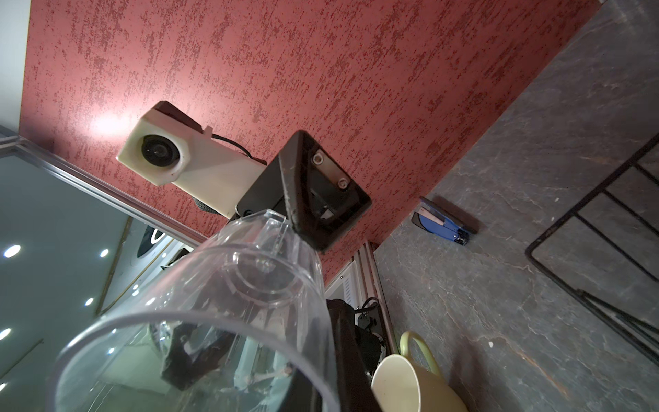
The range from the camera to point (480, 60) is twenty-one inches.
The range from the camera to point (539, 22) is nineteen inches.
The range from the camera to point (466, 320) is fourteen inches.
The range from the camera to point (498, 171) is seventeen inches.
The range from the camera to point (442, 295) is sixteen inches.
